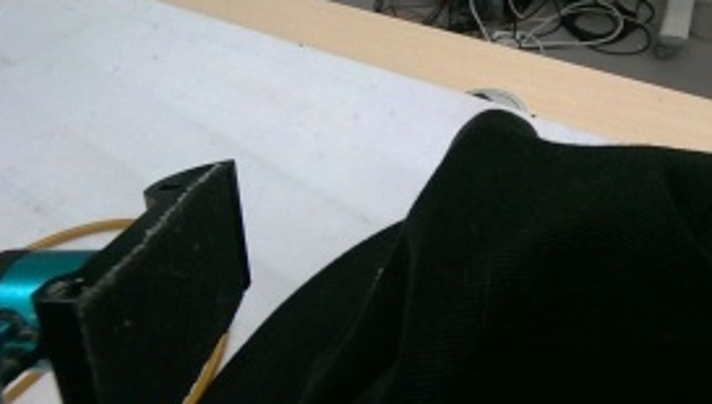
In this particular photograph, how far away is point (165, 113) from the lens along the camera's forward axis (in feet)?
1.38

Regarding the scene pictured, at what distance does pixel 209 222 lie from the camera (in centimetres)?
9.1

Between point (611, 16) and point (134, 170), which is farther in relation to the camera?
point (611, 16)

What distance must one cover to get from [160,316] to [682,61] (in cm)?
159.9

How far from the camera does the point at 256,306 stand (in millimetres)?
290

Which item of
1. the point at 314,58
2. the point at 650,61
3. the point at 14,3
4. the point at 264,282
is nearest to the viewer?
the point at 264,282

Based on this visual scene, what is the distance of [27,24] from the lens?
0.56 meters

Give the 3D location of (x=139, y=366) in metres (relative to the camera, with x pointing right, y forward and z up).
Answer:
(-0.026, 0.074, -0.020)

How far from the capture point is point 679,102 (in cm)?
35.2

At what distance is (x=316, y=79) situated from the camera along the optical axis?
0.42 meters

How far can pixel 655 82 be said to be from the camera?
1323mm

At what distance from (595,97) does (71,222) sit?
341 mm

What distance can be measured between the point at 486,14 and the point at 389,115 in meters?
1.38

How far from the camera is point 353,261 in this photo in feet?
0.95

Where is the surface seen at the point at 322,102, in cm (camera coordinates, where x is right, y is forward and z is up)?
(-2.2, 39.5, 6.9)

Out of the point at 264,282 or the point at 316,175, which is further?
the point at 316,175

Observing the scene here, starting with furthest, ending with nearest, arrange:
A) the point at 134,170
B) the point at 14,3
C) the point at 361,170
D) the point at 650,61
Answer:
the point at 650,61 → the point at 14,3 → the point at 134,170 → the point at 361,170

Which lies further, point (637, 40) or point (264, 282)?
point (637, 40)

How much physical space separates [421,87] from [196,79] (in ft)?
0.57

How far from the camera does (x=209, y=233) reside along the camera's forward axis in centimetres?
9.1

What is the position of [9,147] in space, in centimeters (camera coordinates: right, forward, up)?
(-23.6, 42.2, 3.9)

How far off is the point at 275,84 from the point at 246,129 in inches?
1.95

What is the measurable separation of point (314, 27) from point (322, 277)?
283mm
